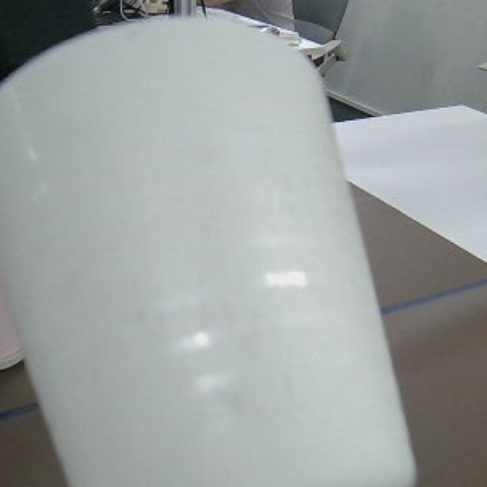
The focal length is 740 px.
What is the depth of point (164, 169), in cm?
15.1
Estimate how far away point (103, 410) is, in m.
0.151
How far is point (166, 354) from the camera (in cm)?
14.7
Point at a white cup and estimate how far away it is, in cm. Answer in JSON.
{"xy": [164, 212], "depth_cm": 15.0}
